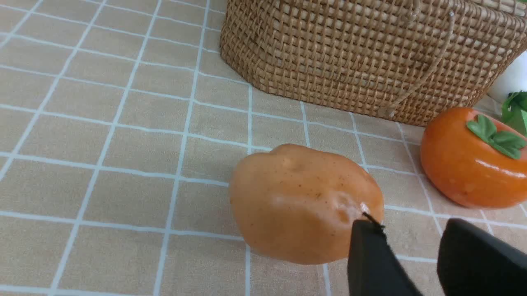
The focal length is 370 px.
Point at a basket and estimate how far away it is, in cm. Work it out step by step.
Pixel: (392, 60)
Endpoints: (227, 62), (510, 62)
Size in pixels = 510 − 227 = 283 px
True size ≈ 23.0 cm
Depth = focal length × true size ÷ size in pixels = 370 × 23.0 ÷ 283 = 30.1 cm
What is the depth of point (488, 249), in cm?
9.5
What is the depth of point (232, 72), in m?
0.333
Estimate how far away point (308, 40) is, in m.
0.288
